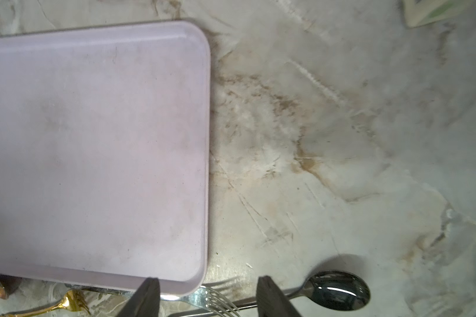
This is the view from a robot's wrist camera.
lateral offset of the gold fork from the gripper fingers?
0.172 m to the left
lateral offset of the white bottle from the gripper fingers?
0.174 m to the right
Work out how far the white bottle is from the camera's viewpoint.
0.161 m
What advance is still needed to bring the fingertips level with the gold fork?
0.090 m
